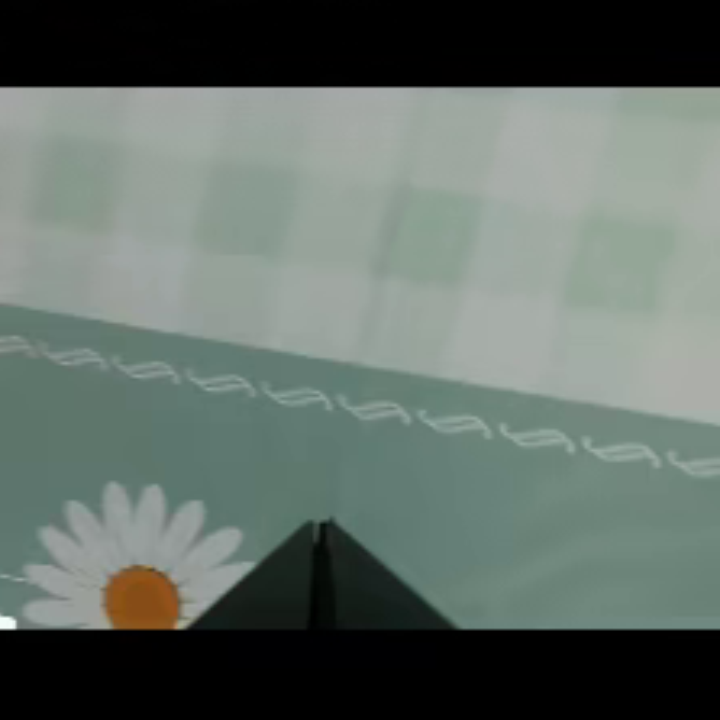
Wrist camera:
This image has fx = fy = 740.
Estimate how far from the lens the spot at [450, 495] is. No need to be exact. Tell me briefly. 0.34 m, roughly.
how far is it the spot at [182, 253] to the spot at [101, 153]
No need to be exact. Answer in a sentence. It comes to 0.06 m.
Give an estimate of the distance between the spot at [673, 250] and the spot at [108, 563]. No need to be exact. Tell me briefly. Looks like 0.30 m.
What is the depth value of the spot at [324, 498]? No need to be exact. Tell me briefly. 0.35 m.
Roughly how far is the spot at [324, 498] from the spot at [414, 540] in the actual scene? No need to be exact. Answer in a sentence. They're about 0.05 m apart.
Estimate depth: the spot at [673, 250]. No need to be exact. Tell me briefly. Depth: 0.33 m.
